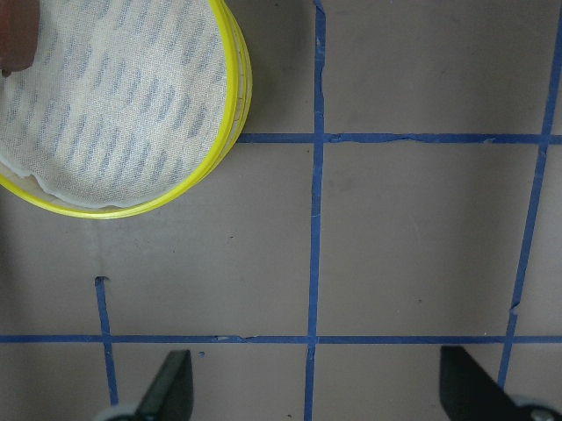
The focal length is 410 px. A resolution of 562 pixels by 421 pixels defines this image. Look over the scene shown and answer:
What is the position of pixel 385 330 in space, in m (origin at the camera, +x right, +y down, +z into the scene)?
(0.123, 0.140, 0.482)

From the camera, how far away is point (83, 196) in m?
0.341

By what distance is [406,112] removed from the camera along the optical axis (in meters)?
0.417

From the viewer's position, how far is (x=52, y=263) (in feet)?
1.495

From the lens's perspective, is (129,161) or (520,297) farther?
(520,297)

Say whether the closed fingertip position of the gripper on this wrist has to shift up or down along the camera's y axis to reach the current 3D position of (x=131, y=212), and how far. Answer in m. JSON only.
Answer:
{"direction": "up", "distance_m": 0.057}

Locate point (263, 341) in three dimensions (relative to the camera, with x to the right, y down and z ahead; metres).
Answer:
(-0.022, 0.154, 0.484)

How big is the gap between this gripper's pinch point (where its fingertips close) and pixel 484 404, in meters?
0.065

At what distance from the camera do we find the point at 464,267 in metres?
0.462

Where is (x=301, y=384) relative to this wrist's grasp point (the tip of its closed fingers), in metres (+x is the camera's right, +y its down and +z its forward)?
(0.012, 0.155, 0.340)

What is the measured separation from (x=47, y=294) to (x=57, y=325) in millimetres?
41

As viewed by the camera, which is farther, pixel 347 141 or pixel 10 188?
pixel 347 141

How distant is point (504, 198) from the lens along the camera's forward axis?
441 millimetres

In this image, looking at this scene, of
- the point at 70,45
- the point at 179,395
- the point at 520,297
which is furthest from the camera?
the point at 520,297

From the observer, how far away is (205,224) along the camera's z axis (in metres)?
0.446

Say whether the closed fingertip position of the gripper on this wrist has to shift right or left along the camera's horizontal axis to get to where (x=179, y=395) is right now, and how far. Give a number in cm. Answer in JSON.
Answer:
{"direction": "left", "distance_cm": 4.5}

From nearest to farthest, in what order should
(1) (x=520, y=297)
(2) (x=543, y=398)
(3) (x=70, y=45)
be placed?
1. (3) (x=70, y=45)
2. (1) (x=520, y=297)
3. (2) (x=543, y=398)

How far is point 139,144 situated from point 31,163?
0.088 m

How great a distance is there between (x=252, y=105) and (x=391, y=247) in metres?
0.216

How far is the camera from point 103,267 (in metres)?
0.458

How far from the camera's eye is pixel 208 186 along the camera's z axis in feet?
1.428

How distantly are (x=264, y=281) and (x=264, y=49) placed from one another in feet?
0.810

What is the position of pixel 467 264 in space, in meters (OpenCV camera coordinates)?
(0.210, 0.060, 0.461)

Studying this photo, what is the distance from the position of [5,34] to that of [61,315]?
31.5 cm

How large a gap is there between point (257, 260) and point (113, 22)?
0.268 metres

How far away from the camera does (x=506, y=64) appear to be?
0.404m

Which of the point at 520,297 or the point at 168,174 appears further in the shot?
the point at 520,297
